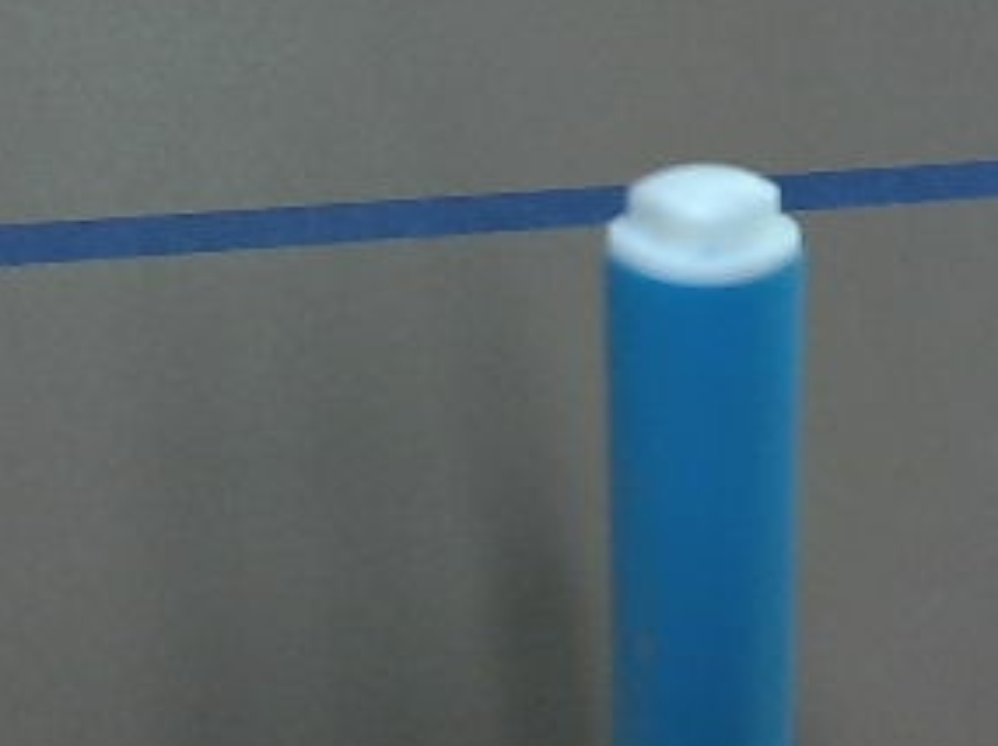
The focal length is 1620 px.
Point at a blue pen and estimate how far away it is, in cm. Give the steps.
Position in the image: (709, 264)
Edges: (614, 591), (789, 591)
Apparent span = 789 - 614 = 175 px
Real span ≈ 1.9 cm
Distance from the camera = focal length × real span / apparent span = 1620 × 1.9 / 175 = 17.6 cm
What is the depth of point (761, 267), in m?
0.16
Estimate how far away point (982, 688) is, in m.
0.32
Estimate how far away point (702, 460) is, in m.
0.17
